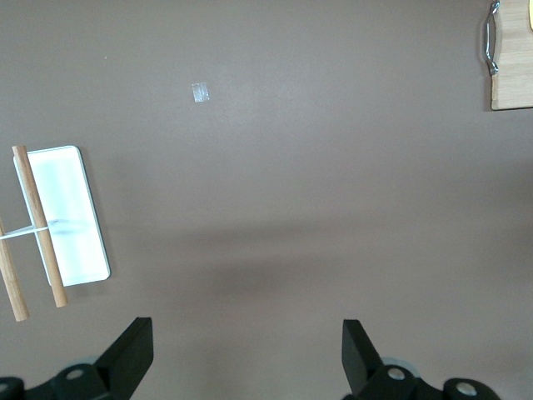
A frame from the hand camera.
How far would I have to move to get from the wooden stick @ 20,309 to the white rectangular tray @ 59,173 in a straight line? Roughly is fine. 0.22 m
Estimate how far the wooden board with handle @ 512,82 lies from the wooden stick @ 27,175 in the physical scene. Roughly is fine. 0.81 m
